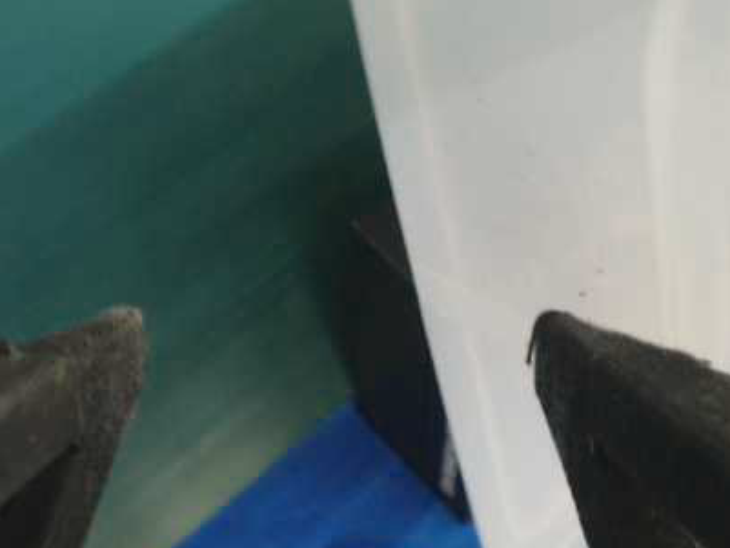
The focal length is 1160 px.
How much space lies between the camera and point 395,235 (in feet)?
0.87

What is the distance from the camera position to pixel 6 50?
211mm

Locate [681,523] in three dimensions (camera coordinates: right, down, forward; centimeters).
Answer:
(3.1, 2.4, 11.3)

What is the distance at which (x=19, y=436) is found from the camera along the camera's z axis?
0.393 ft

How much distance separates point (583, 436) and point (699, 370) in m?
0.02

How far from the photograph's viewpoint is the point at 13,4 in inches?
8.11

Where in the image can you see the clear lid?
(563, 193)

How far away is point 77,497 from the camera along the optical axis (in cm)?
14.2

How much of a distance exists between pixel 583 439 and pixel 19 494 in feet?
0.23

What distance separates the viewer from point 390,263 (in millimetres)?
259

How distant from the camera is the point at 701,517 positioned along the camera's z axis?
0.11 m

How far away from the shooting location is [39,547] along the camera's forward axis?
13.2 cm

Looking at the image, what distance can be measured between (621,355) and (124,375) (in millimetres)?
67

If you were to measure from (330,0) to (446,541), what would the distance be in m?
0.15

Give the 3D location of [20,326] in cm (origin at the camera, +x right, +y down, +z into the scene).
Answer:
(-7.6, 1.2, 25.3)
